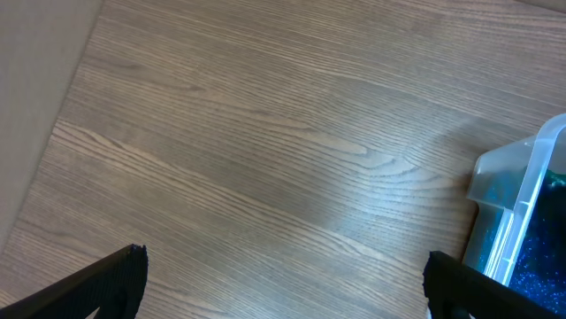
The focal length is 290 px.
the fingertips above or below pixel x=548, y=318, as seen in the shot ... above
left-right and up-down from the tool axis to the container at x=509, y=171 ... right 22.7 cm and down 6.4 cm
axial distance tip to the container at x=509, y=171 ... 18.3 cm
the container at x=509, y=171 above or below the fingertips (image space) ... above
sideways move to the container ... right 22.7 cm
